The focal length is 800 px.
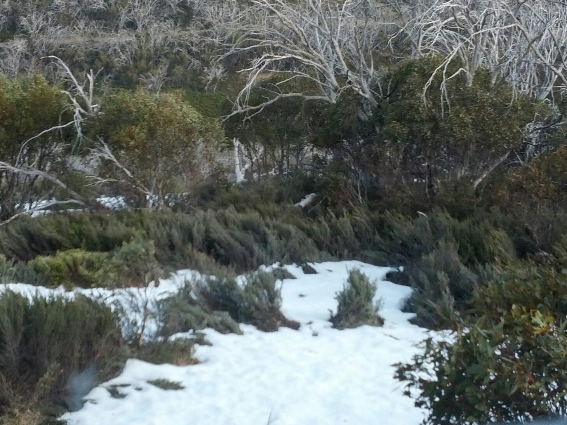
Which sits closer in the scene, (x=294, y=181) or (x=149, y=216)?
(x=149, y=216)

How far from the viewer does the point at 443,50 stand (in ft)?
44.6

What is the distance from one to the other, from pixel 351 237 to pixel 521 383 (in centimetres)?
640

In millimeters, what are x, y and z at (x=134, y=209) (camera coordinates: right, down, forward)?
(-2207, -53, 11734)

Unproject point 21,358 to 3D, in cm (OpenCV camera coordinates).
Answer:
(-174, 97, 526)

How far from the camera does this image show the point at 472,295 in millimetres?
6673

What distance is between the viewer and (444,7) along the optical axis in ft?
32.1

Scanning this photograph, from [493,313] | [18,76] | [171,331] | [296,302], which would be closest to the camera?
[493,313]

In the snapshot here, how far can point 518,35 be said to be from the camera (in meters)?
12.8

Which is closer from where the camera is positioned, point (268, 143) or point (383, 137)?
point (383, 137)

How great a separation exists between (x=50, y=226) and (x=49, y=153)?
8.74ft

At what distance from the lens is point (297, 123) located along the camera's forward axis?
43.4ft

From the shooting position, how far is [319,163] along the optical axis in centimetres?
1281

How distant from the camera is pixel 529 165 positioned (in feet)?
32.4

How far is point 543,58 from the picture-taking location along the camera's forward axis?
12.1 meters

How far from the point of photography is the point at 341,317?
22.6 ft

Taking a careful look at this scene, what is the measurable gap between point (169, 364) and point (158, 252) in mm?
3382

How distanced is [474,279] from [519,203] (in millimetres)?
2334

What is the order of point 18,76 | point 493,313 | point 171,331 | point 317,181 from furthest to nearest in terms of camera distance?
1. point 18,76
2. point 317,181
3. point 171,331
4. point 493,313

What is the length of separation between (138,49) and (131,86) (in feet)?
7.98

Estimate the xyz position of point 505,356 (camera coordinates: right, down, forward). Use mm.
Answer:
(891, 576, 3246)

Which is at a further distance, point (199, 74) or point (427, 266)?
point (199, 74)

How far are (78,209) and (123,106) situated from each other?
1.81m
